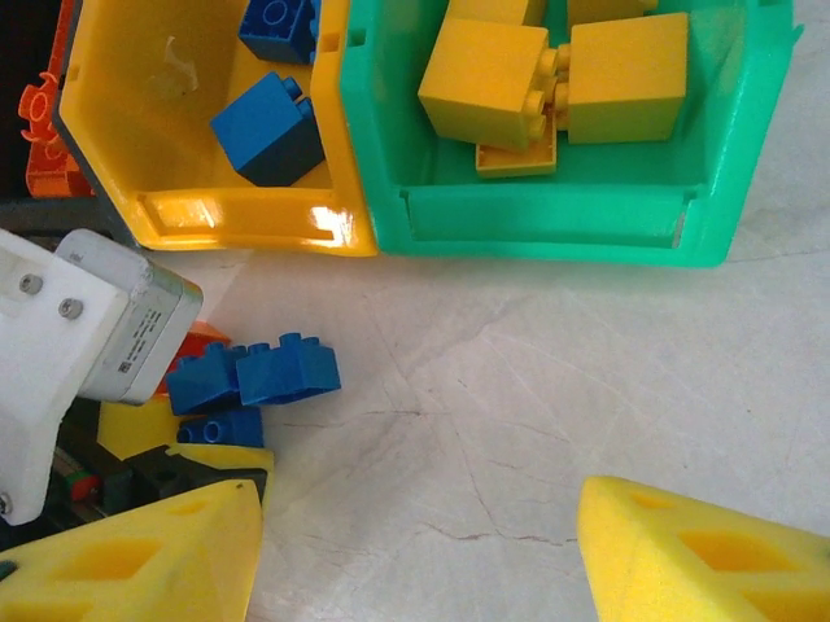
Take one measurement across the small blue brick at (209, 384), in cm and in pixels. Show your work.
Physical span ≈ 2.6 cm
Edge pixels: (205, 352), (213, 410)
Apparent span = √((213 - 205)² + (410 - 352)²) = 59 px
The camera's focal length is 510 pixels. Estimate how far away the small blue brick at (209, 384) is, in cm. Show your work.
Distance = focal length · physical span / apparent span = 510 · 2.6 / 59 = 22.5 cm
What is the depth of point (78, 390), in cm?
13.6
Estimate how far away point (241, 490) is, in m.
0.085
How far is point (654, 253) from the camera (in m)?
0.166
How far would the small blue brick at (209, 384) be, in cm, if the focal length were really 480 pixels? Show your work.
Distance = focal length · physical span / apparent span = 480 · 2.6 / 59 = 21.2 cm
